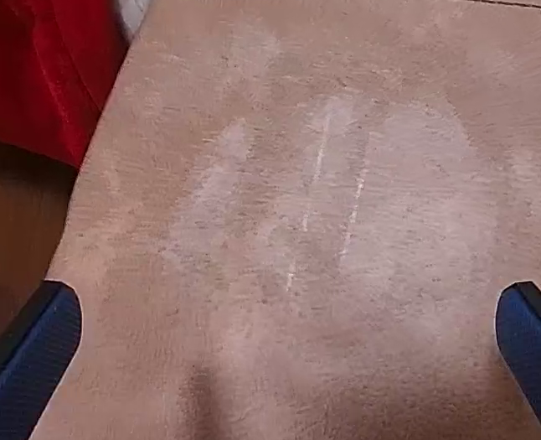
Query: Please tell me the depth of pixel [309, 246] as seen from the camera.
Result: Somewhere near 18.0 cm.
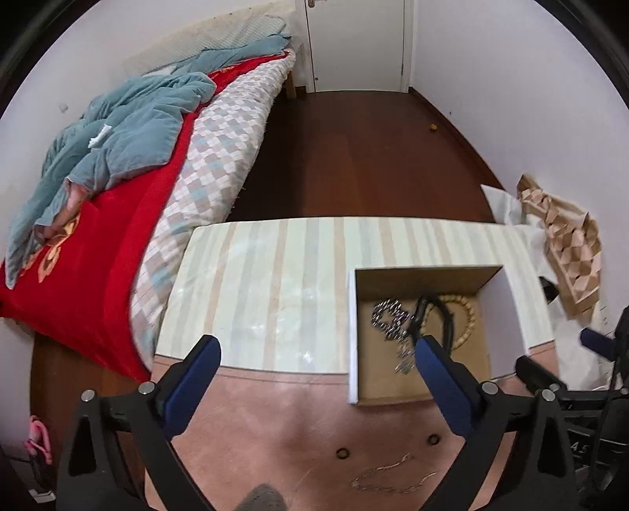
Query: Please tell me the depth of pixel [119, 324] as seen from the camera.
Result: Somewhere near 24.0 cm.
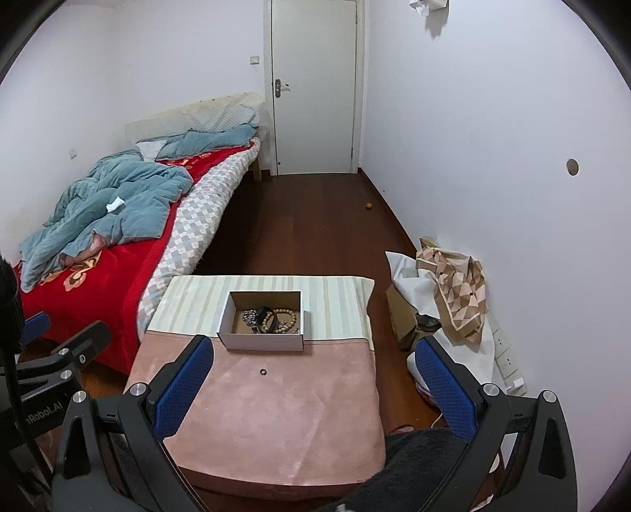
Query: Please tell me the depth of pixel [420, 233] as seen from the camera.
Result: Somewhere near 133.9 cm.
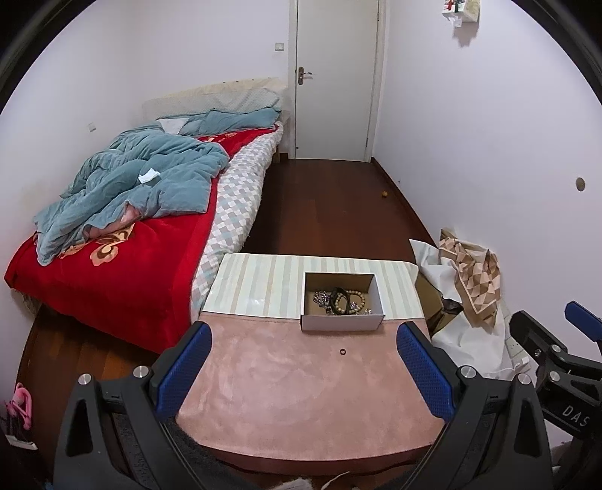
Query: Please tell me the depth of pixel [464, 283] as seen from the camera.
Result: Somewhere near 88.5 cm.
